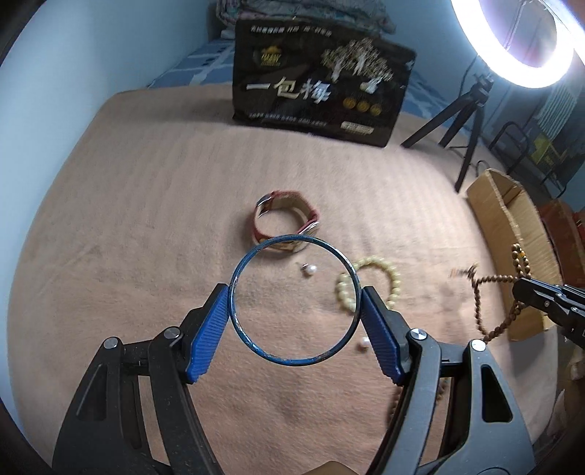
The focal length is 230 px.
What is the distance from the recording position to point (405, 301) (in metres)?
0.189

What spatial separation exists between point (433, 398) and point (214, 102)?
1.358 ft

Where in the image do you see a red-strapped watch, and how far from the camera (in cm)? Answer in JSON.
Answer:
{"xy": [285, 219], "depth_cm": 21.8}

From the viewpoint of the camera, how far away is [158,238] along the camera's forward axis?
7.31 inches

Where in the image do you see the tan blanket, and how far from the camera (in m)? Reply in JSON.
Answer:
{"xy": [146, 219], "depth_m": 0.193}

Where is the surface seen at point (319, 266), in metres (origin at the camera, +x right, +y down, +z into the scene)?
(0.023, 0.032, 0.198)

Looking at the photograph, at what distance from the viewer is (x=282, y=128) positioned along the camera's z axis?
297 mm

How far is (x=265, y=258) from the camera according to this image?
0.636 feet

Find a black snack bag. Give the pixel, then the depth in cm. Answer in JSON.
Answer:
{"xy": [318, 95], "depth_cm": 26.2}

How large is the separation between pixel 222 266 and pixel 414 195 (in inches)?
9.76

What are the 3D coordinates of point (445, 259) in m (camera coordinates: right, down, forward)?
(0.180, 0.034, 0.221)

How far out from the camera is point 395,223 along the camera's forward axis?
236 mm

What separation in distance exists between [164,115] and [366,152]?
0.320 meters

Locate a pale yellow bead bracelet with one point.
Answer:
(391, 274)

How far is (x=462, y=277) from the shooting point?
0.692 feet

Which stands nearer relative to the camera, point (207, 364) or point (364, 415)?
point (207, 364)

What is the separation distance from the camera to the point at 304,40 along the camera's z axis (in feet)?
0.670

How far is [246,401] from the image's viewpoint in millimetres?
130

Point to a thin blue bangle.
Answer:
[293,362]

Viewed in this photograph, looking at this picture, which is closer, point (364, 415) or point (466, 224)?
point (364, 415)

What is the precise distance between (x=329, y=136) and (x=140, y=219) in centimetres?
26.5

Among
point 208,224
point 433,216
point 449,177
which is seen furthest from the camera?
point 449,177
